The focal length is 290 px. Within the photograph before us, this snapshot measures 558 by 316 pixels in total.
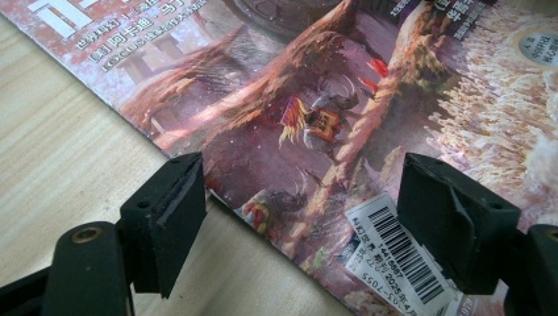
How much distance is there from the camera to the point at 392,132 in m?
0.13

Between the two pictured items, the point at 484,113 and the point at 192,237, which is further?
the point at 484,113

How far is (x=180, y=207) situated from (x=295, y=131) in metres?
0.07

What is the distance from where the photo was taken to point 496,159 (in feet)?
0.41

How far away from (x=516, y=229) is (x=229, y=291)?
0.08 meters

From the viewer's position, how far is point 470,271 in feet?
0.22

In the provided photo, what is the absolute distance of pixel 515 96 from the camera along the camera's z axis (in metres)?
0.14

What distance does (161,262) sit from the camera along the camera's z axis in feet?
0.21

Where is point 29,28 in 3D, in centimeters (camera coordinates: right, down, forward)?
(-11.9, -6.2, 13.6)

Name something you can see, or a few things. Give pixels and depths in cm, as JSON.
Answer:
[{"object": "barcode", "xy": [395, 253], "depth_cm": 10.4}]

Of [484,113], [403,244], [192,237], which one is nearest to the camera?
[192,237]

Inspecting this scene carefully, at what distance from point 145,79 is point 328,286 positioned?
115mm

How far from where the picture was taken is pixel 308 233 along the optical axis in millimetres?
104

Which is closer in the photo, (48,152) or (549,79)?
(48,152)

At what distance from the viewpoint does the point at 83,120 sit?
117 mm

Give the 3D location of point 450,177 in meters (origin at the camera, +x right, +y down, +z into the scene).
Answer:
(0.046, 0.005, 0.077)

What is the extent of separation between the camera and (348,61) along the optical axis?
0.467ft

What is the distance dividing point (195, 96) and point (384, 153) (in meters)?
0.09
